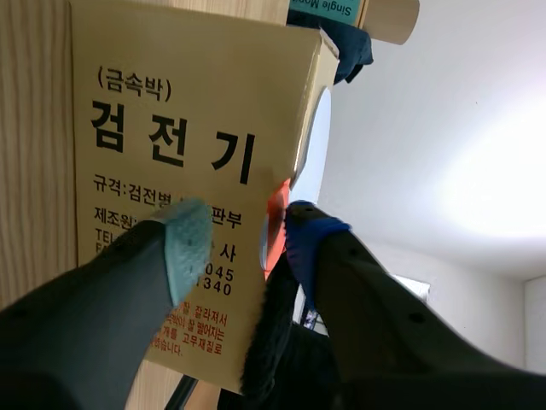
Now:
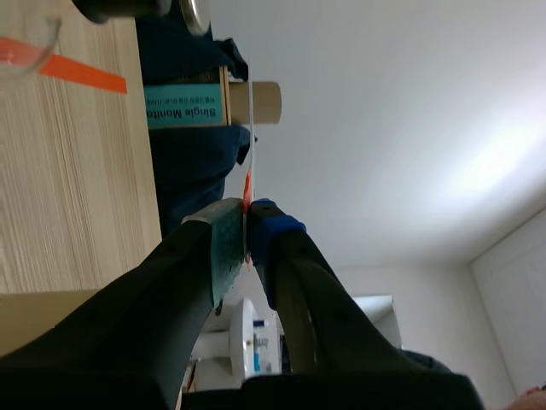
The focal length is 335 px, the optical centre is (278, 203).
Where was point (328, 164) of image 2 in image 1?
[417, 127]
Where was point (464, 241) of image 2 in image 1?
[529, 255]
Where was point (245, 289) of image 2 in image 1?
hidden
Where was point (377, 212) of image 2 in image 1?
[447, 195]
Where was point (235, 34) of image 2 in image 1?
out of view
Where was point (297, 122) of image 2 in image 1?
[402, 72]
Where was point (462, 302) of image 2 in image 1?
[501, 317]
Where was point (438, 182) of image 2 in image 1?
[527, 180]
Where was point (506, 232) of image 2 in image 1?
out of view
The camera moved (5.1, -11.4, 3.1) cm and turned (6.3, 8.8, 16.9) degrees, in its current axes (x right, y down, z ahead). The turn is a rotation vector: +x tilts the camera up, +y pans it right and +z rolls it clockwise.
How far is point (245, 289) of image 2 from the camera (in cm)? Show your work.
Same point in image 1: hidden, so can't triangulate
Depth ≈ 261.3 cm
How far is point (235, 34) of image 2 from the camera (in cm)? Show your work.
Same point in image 1: out of view, so can't triangulate
Depth ≈ 92.8 cm
